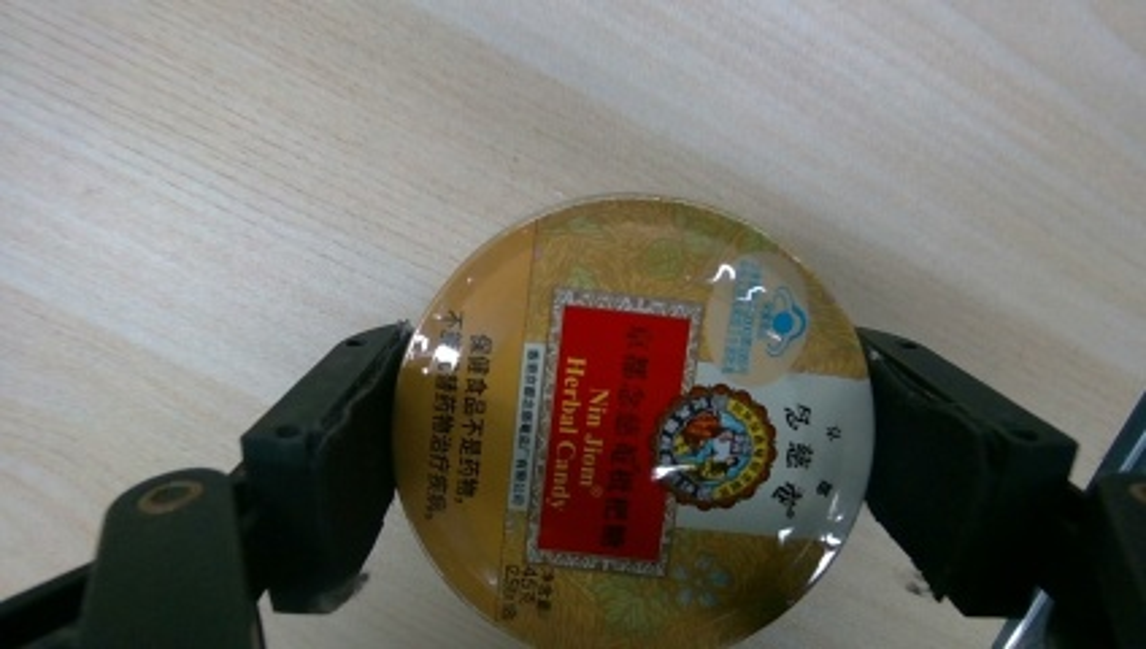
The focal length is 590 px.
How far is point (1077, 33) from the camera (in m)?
0.103
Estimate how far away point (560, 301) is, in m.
0.067
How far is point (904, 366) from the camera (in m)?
0.075
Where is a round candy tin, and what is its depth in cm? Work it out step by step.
Position in the image: (633, 406)
Edges: (395, 421), (871, 421)
Apparent size = 871 - 395 = 476 px
Real size ~ 5.7 cm
Distance from the camera = focal length * real size / apparent size = 590 * 5.7 / 476 = 7.1 cm
